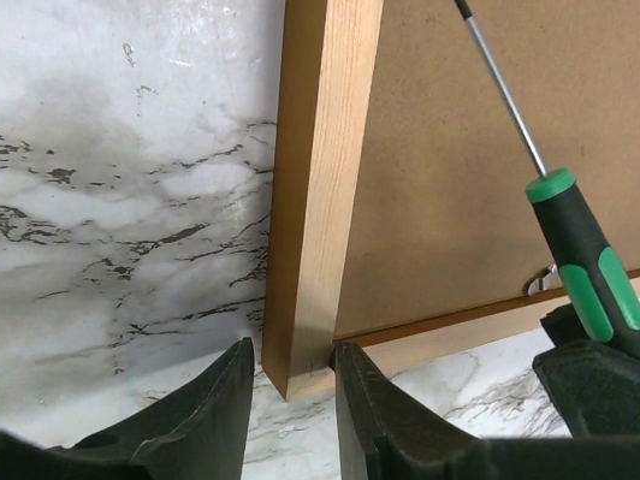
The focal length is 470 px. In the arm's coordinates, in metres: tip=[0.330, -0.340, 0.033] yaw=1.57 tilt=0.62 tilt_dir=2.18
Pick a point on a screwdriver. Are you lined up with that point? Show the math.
Screwdriver: at (600, 291)
Where the gripper would land, going straight down: (297, 353)
Offset right in the picture ≈ 0.043 m
Offset up in the picture ≈ 0.040 m
Picture right, in the arm's axes = (cos(yaw), sin(yaw)) = (cos(1.57), sin(1.57)) = (0.001, 1.000)
Picture up, in the arm's axes = (-sin(yaw), cos(yaw)) = (-1.000, 0.001)
Move = offset right * picture right + offset up * picture up = 0.043 * (0.001, 1.000) + 0.040 * (-1.000, 0.001) = (-0.040, 0.043) m
Goal = tip + move = (0.330, -0.340) + (-0.040, 0.043) = (0.290, -0.297) m
Length of the move = sqrt((-0.040)^2 + 0.043^2) = 0.059 m
Lined up (within 0.02 m)? 0.059 >= 0.02, so no
